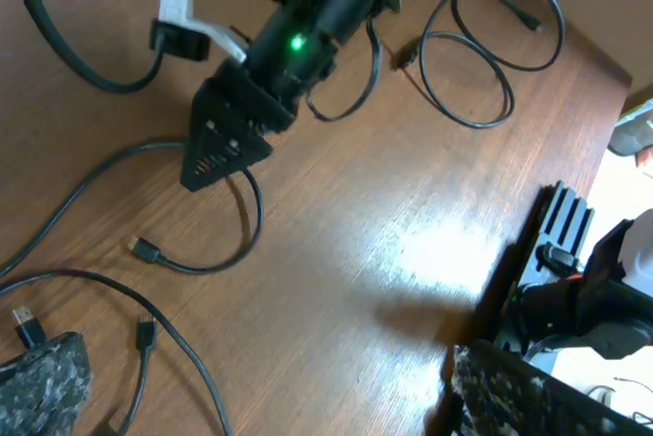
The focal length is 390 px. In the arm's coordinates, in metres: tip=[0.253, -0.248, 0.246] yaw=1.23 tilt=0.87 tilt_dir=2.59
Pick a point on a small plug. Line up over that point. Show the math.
Small plug: at (29, 328)
Going straight down, the gripper lands at: (203, 371)
Offset right in the picture ≈ -0.133 m
Offset up in the picture ≈ 0.027 m
Picture right, in the arm's axes = (cos(yaw), sin(yaw)) = (cos(1.23), sin(1.23)) = (0.334, 0.942)
Picture up, in the arm's axes = (-sin(yaw), cos(yaw)) = (-0.942, 0.334)
Move = offset right × picture right + offset up × picture up = -0.133 × (0.334, 0.942) + 0.027 × (-0.942, 0.334) = (-0.070, -0.116) m
Goal = tip + move = (0.253, -0.248) + (-0.070, -0.116) = (0.183, -0.364) m
Length of the move = √((-0.070)² + (-0.116)²) = 0.135 m
Lined up already (within 0.02 m)? 0.135 ≥ 0.02, so no
